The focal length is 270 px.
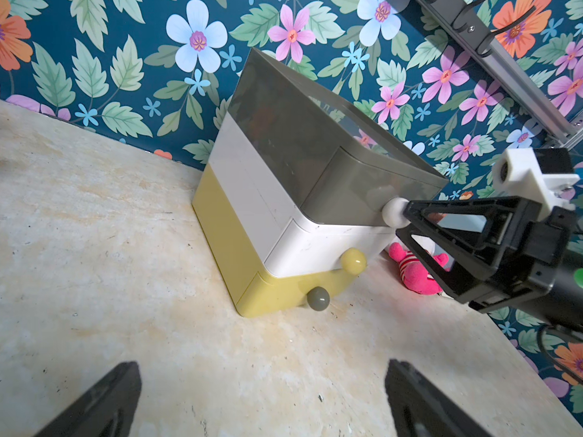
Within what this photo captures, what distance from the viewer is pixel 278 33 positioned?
43.0 centimetres

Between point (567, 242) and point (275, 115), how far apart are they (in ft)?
0.774

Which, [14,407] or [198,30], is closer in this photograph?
[14,407]

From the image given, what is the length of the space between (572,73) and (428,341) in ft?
2.011

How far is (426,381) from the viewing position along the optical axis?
0.082 meters

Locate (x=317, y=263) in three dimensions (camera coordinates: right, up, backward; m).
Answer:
(0.026, -0.046, -0.290)

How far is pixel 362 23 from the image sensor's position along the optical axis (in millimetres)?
459

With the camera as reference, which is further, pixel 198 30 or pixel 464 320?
pixel 464 320

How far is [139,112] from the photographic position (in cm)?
42.8

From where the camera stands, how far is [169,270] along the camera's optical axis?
292 millimetres

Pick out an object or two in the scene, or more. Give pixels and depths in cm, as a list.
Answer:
- drawer cabinet (250,183): 28.8 cm
- tabletop (66,274): 22.8 cm

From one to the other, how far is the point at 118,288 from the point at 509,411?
625 millimetres

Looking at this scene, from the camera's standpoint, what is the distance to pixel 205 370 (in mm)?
237

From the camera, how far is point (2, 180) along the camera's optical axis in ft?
0.844

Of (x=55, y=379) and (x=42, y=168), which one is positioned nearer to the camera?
(x=55, y=379)

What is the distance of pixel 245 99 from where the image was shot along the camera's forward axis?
0.301 metres

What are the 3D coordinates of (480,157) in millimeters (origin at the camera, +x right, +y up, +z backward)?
(471, 142, -716)

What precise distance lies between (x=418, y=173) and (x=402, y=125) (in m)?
0.382
